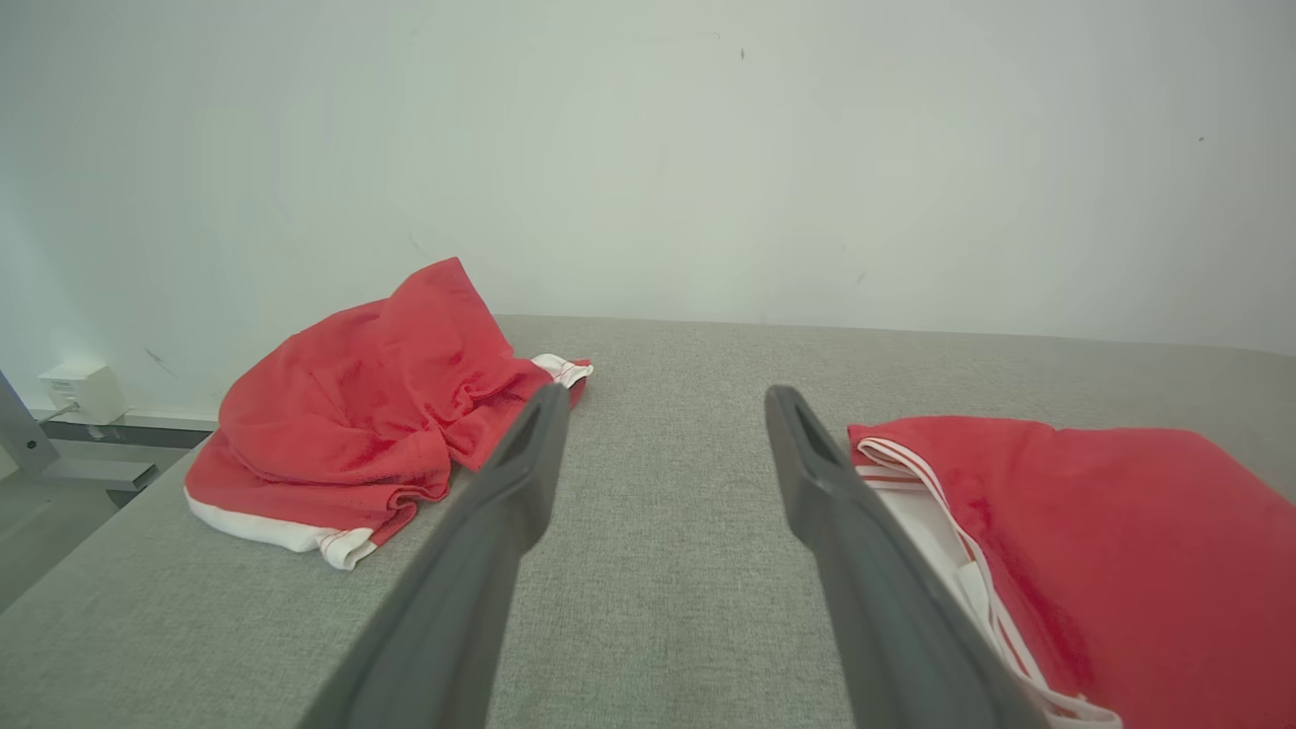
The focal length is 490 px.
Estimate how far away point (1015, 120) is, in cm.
54.2
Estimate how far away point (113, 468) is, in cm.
65.3
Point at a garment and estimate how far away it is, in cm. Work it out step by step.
Location: (389, 393)
Edge pixels: (218, 528), (496, 323)
Span in the image = sqrt((496 - 218)^2 + (528 - 323)^2) = 345 px
Real span: about 20.8 cm
Depth = focal length * real span / span in the image = 490 * 20.8 / 345 = 29.5 cm
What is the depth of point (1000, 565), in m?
0.205
